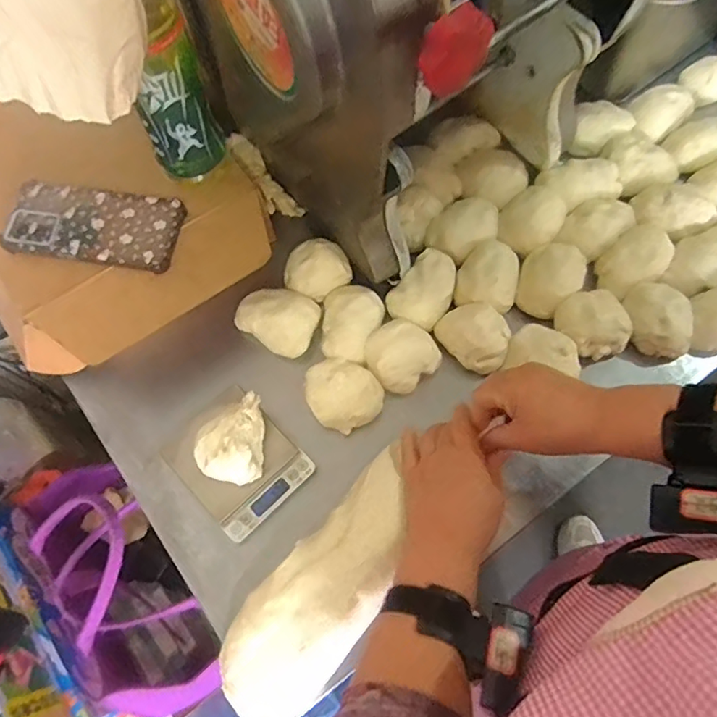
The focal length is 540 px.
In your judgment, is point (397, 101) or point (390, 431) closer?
point (397, 101)

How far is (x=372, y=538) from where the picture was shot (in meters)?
0.444

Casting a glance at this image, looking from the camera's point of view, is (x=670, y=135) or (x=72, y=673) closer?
(x=670, y=135)

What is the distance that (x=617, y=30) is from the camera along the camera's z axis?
47.8cm

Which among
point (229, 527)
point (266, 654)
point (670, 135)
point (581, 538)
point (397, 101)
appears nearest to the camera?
point (397, 101)

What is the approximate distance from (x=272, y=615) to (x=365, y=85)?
0.399 meters

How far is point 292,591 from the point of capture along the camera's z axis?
0.437 metres

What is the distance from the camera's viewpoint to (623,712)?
21.9 cm

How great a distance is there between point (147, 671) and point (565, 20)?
874mm

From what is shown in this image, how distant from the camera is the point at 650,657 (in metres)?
0.230

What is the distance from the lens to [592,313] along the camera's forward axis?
1.777ft

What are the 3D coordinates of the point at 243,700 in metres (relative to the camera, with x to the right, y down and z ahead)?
(-0.092, 0.276, 0.423)

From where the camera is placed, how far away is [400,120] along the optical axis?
0.367 metres

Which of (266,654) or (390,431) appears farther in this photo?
(390,431)

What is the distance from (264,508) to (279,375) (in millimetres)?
148

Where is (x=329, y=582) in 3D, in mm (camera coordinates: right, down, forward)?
(-23, 185, 436)

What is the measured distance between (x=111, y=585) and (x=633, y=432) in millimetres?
568

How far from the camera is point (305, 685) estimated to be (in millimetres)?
431

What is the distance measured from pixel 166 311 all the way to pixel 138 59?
21.1cm

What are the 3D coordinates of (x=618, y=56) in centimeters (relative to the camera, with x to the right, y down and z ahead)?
(30.2, -34.8, 64.1)

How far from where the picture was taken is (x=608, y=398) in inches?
15.51

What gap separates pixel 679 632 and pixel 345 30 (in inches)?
14.12

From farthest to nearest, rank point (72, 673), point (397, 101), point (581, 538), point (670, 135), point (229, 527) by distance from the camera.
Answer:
point (581, 538) → point (72, 673) → point (670, 135) → point (229, 527) → point (397, 101)
